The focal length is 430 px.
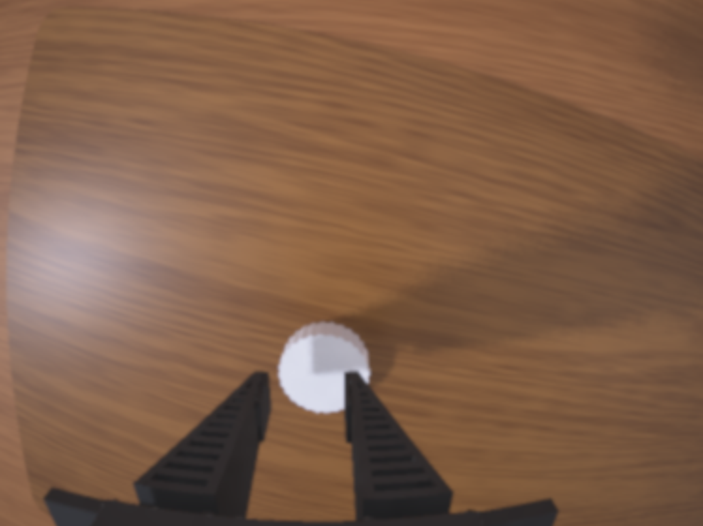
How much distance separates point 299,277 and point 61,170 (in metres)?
0.132

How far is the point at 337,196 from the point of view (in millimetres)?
183

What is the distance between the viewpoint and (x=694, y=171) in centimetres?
18.0

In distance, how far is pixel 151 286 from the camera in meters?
0.193

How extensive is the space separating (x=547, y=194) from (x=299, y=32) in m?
0.132

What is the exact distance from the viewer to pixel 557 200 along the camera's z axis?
184 millimetres

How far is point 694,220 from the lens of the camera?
0.186m

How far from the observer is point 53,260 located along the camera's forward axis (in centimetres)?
19.0

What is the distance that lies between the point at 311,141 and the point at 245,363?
108 mm

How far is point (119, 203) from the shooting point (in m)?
0.184

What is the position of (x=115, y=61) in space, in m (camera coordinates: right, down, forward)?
(-0.111, -0.093, 0.167)

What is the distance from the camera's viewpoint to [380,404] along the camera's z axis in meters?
0.135

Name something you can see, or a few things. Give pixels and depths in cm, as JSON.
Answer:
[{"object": "cap", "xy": [322, 365], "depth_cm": 18.6}]

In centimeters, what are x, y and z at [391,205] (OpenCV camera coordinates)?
(1.7, -2.4, 18.4)
